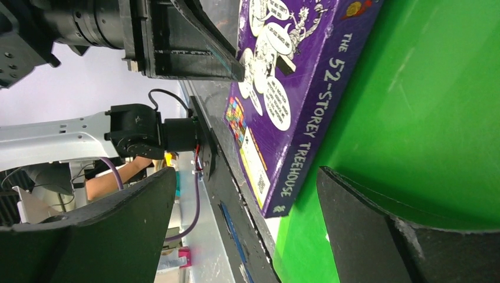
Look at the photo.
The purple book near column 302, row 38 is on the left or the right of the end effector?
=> Right
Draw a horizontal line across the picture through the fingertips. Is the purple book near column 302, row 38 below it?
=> No
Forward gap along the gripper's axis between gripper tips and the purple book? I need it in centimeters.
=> Approx. 4.2 centimetres
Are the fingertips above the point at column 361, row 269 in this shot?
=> Yes
